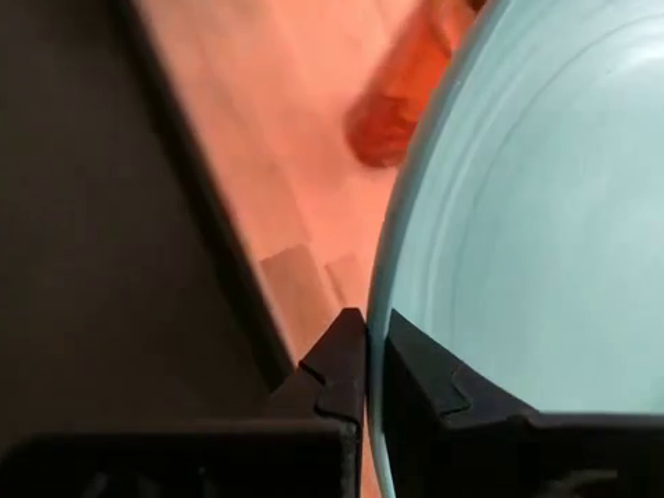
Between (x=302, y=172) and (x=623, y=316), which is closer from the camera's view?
(x=623, y=316)

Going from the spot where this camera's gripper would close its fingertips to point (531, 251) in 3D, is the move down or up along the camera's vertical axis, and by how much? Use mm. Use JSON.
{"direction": "up", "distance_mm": 18}

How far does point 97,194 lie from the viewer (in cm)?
29.3

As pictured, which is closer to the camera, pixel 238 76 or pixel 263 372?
pixel 263 372

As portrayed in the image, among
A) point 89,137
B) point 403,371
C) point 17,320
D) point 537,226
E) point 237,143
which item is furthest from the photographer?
point 237,143

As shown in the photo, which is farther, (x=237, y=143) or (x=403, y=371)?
(x=237, y=143)

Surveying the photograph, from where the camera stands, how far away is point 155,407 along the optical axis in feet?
0.950

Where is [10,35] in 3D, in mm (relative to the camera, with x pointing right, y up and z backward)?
(-209, 139, -287)

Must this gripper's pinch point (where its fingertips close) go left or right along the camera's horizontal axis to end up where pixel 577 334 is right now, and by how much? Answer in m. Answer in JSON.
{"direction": "right", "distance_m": 0.067}

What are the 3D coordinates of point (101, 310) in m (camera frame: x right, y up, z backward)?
(-0.148, -0.040, -0.286)

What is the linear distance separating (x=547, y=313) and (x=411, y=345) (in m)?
0.071

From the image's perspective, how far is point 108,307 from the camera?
28.7 cm

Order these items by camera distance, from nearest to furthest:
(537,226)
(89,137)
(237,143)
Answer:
(537,226)
(89,137)
(237,143)

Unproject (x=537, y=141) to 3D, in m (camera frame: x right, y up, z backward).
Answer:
(0.055, 0.029, -0.122)

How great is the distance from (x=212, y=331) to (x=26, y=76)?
20.5cm

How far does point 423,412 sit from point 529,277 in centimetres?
8.0

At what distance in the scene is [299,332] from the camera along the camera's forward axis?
33.0 cm

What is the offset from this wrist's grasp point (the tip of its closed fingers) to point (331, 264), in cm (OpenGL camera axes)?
(-1.0, 0.7, -23.5)

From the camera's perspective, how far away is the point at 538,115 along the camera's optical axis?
0.120m

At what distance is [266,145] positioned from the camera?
339mm

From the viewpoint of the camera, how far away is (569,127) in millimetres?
125

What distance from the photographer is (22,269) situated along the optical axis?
10.76 inches

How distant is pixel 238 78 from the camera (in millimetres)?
338

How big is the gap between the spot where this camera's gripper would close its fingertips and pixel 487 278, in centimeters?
3.9

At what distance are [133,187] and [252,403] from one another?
0.551 ft
